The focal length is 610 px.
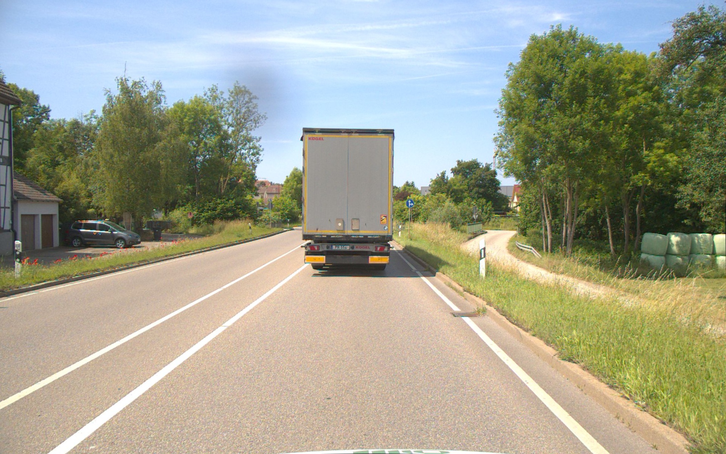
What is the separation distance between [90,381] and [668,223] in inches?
1894

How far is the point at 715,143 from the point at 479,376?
21.1m

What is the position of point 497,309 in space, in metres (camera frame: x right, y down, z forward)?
(2.12, 1.36, 10.13)

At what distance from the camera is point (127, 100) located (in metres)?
49.7

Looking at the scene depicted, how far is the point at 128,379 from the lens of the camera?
19.5 ft

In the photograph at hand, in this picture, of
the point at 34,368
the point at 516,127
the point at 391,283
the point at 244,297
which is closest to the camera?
the point at 34,368

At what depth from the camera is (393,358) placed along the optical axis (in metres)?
7.02

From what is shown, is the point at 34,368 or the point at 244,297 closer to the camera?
the point at 34,368

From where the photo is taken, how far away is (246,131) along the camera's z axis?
227ft

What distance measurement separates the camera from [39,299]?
40.1 feet

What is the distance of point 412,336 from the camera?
8.35 meters

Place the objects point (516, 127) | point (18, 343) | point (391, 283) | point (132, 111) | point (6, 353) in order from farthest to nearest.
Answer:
point (132, 111), point (516, 127), point (391, 283), point (18, 343), point (6, 353)

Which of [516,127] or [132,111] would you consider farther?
[132,111]

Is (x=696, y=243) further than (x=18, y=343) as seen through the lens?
Yes

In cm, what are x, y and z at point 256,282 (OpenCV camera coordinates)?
(-294, 146, 1594)

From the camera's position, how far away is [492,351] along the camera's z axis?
7438 mm

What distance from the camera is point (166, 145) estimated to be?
5285cm

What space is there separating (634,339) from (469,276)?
25.6ft

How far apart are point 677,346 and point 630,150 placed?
118 feet

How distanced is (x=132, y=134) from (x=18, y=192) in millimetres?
13897

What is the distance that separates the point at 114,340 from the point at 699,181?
23380mm

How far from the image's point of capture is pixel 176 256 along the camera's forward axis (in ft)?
81.2

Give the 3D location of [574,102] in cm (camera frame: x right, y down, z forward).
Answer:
(1180, -657, 3495)
